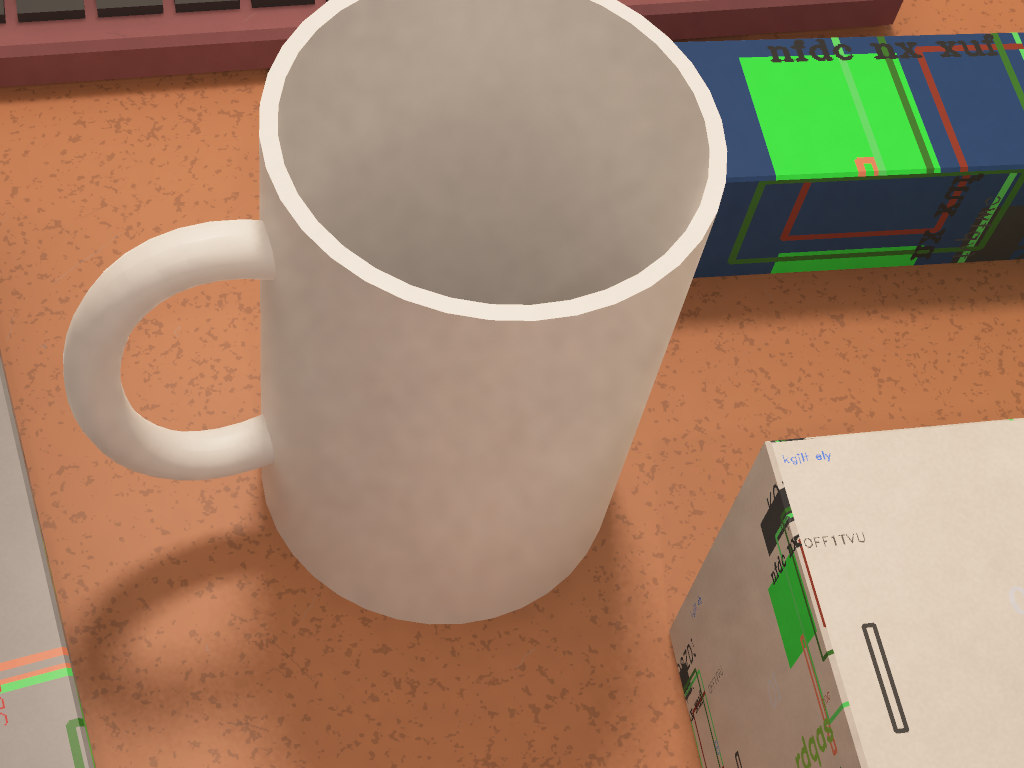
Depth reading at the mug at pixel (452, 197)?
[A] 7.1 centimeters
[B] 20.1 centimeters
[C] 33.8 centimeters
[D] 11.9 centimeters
C
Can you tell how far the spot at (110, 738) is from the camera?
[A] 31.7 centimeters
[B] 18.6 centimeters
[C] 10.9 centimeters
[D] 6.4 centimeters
A
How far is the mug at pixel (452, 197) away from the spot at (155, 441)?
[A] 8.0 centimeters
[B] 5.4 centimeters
A
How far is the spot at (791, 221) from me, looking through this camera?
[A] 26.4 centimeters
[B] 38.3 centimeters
B
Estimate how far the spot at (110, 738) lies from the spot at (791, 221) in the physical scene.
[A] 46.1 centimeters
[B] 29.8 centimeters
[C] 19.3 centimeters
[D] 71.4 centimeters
C
